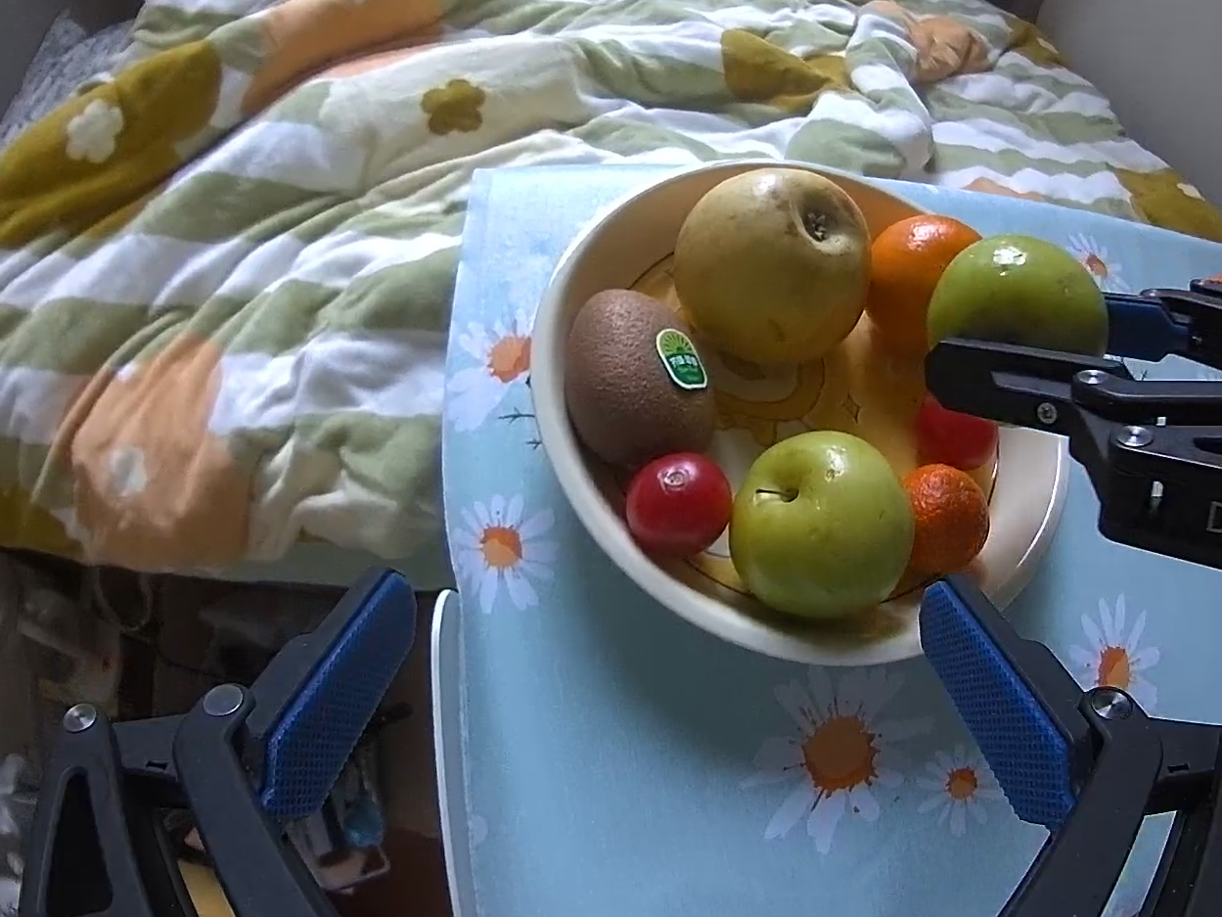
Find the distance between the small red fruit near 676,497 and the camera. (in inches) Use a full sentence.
The small red fruit near 676,497 lies at roughly 6.3 in from the camera.
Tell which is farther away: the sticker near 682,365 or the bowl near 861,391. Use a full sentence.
For the sticker near 682,365 versus the bowl near 861,391, the deeper object is the bowl.
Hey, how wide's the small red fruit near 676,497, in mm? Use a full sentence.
Width-wise, the small red fruit near 676,497 comes in at 29 mm.
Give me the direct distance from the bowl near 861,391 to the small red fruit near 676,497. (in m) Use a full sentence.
The straight-line distance between the bowl near 861,391 and the small red fruit near 676,497 is 0.101 m.
